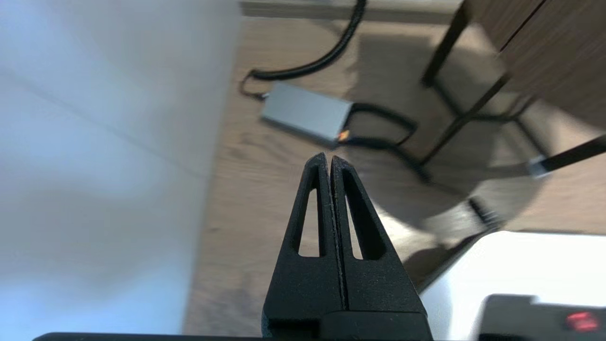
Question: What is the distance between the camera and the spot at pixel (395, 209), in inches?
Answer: 28.9 in.

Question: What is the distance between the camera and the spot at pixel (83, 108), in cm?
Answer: 39.1 cm.

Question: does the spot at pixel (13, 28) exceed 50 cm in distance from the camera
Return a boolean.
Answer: False

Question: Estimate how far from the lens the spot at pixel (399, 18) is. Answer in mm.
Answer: 841 mm.

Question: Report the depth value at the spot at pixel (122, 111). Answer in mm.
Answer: 459 mm.

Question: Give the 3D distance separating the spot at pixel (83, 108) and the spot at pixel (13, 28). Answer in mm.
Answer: 108 mm.

